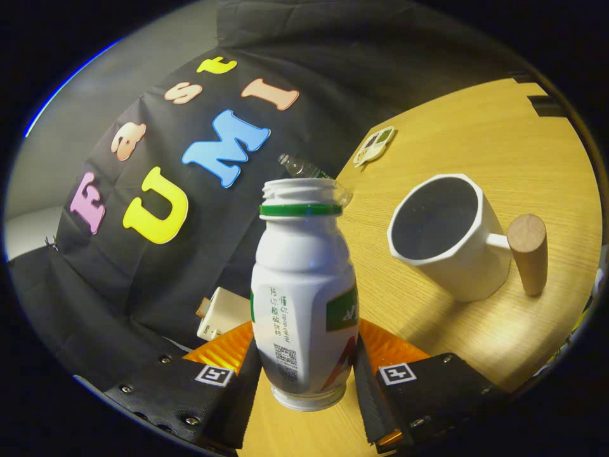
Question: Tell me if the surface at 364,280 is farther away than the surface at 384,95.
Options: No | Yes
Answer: No

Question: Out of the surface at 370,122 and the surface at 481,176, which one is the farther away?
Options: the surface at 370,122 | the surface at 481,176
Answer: the surface at 370,122

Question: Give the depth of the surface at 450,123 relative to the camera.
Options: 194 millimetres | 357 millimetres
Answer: 357 millimetres

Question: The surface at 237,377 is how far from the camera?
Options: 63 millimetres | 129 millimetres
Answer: 63 millimetres

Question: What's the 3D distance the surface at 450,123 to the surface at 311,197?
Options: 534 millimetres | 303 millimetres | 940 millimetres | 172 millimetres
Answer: 534 millimetres

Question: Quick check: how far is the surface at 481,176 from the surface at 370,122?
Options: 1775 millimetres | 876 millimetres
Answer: 876 millimetres

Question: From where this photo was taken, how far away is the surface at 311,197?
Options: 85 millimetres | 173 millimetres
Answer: 85 millimetres

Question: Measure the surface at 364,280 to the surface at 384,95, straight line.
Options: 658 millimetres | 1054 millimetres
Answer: 1054 millimetres

